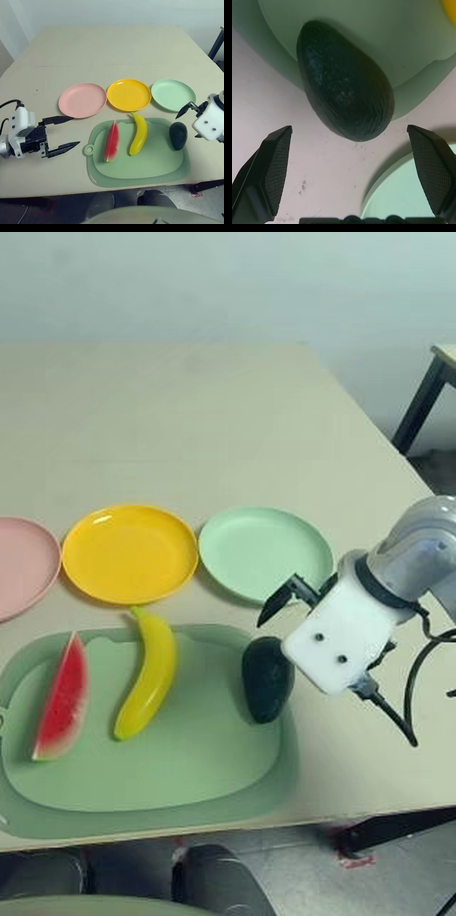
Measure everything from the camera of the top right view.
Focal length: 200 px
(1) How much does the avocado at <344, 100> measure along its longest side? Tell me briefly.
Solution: 9.6 cm.
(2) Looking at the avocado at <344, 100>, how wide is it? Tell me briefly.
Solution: Roughly 5.7 cm.
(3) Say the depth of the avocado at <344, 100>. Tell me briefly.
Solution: Somewhere near 13.6 cm.
